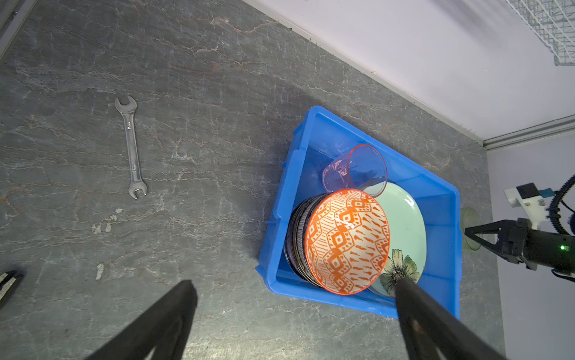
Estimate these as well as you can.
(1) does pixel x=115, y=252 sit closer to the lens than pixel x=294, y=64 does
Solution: yep
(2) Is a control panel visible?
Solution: nope
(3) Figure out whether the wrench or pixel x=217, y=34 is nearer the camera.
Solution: wrench
